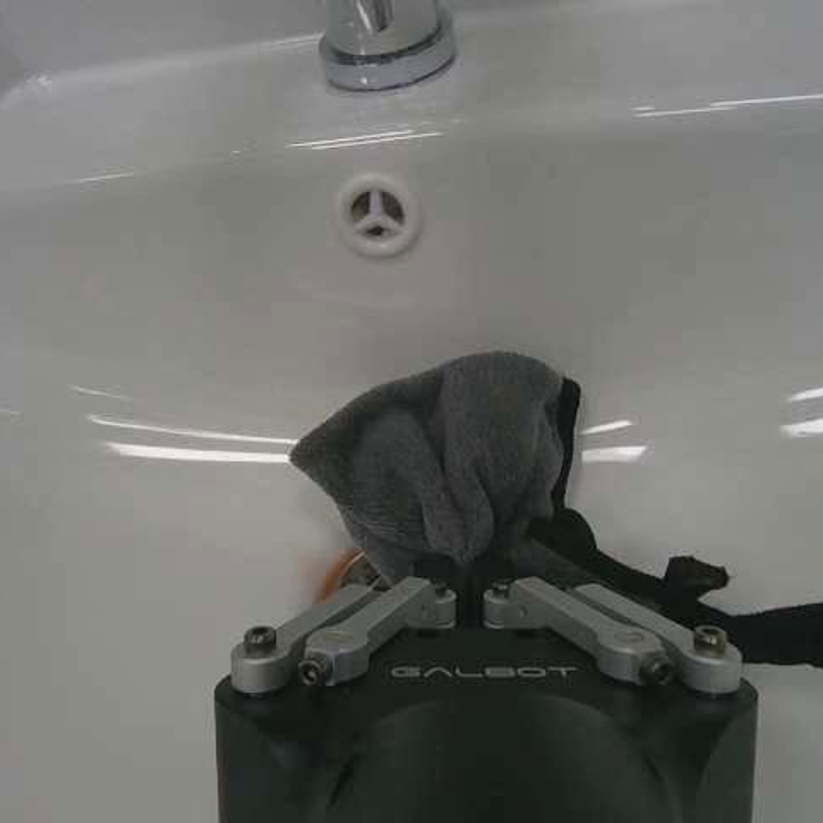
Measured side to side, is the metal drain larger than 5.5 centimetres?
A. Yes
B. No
B.
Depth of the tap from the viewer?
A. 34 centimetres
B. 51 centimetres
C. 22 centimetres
C.
